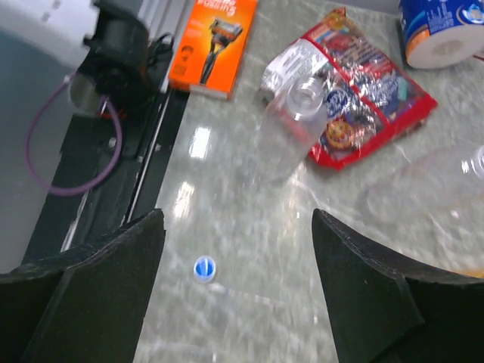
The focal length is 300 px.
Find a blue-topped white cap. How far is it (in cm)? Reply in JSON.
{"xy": [204, 268], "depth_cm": 39.9}
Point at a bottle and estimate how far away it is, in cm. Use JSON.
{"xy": [444, 181], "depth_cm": 28.5}
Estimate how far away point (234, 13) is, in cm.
48.5
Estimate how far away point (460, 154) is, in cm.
27.1
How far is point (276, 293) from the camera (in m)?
0.405
